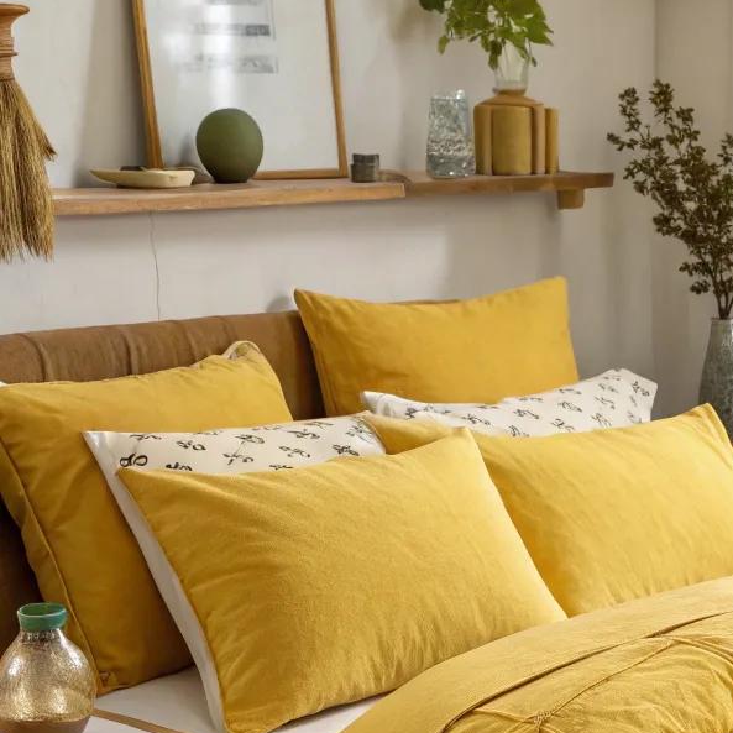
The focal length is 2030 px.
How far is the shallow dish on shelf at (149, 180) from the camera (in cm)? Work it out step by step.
Opposite edges: (92, 178), (195, 178)
True size ≈ 16.3 cm
Size in pixels = 195 − 92 = 103 px
Depth = focal length × true size ÷ size in pixels = 2030 × 16.3 ÷ 103 = 321.3 cm
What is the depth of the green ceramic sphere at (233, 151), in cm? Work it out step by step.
Opposite edges: (229, 107), (229, 185)
True size ≈ 12.9 cm
Size in pixels = 185 − 107 = 78 px
Depth = focal length × true size ÷ size in pixels = 2030 × 12.9 ÷ 78 = 335.7 cm
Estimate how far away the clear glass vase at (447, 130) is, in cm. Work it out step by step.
Opposite edges: (447, 93), (452, 179)
True size ≈ 16.1 cm
Size in pixels = √((452 − 447)² + (179 − 93)²) = 86 px
Depth = focal length × true size ÷ size in pixels = 2030 × 16.1 ÷ 86 = 380.0 cm
